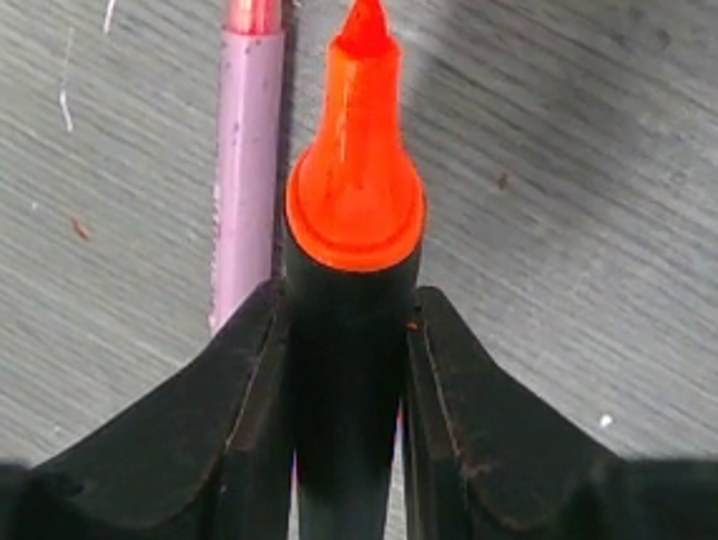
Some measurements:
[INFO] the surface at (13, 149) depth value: 19.3 cm
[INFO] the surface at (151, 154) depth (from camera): 18.7 cm
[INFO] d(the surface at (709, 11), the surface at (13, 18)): 12.4 cm
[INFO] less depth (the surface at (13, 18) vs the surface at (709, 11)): the surface at (709, 11)
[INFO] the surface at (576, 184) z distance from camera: 17.4 cm
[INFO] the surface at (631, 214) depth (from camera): 17.4 cm
